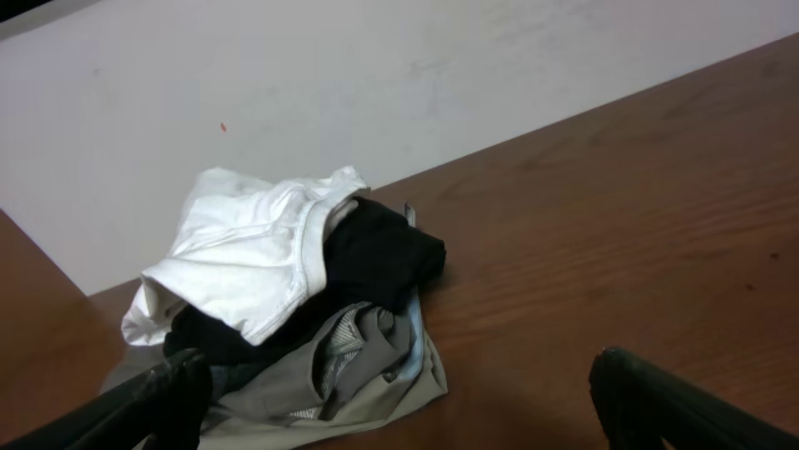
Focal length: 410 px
[request] Check whether the fabric at <383, 258> lies right of the TCP.
(a) No
(b) Yes
[reply] (a) No
[request] Check whether the white garment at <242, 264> lies right of the TCP.
(a) Yes
(b) No
[reply] (b) No
[request] How far forward is the fabric at <383, 258>, measured from the fingertips along where the gripper points?
(a) 91mm
(b) 197mm
[reply] (b) 197mm
